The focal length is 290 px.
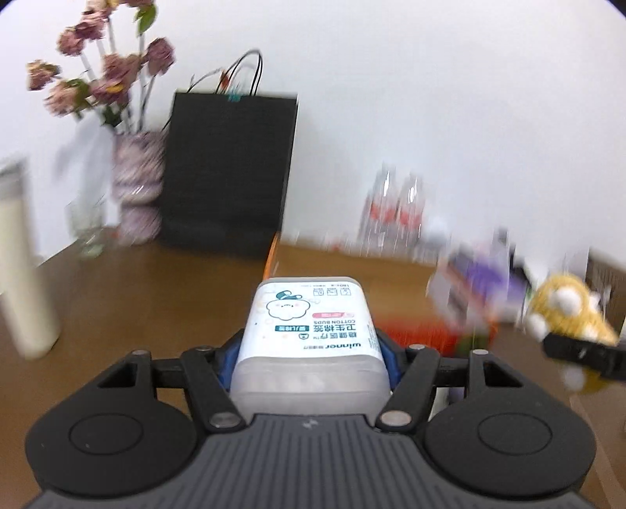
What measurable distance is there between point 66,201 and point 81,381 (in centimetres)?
69.1

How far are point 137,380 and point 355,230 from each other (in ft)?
2.081

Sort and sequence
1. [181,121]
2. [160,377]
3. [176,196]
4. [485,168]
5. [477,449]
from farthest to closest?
[485,168], [176,196], [181,121], [160,377], [477,449]

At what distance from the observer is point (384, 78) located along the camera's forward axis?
532 millimetres

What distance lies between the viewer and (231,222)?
542 millimetres

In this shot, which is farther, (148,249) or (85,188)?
(85,188)

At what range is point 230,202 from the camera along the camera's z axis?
52.8 centimetres

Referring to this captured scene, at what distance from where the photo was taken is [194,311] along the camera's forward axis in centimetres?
39.8

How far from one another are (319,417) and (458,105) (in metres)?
0.720

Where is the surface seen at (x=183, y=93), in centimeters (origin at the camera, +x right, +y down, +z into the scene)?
(-24.5, -32.4, 45.2)

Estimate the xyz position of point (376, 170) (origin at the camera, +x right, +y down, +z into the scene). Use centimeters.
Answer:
(14.6, -20.6, 61.8)

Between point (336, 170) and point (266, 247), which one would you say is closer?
point (266, 247)

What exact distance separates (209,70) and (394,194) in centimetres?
50.2

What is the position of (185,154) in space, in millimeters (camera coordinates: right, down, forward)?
(-241, -206, 494)

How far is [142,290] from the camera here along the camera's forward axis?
1.358ft

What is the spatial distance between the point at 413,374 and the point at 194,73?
701mm

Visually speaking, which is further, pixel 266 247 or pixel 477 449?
pixel 266 247

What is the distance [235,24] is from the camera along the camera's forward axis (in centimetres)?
47.4

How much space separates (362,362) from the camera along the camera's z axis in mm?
101

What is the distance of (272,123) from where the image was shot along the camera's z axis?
0.475 meters

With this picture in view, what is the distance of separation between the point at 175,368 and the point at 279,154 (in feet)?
1.526

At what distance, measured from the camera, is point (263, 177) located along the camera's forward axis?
509mm

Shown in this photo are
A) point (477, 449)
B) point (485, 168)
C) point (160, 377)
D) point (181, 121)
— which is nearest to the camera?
point (477, 449)
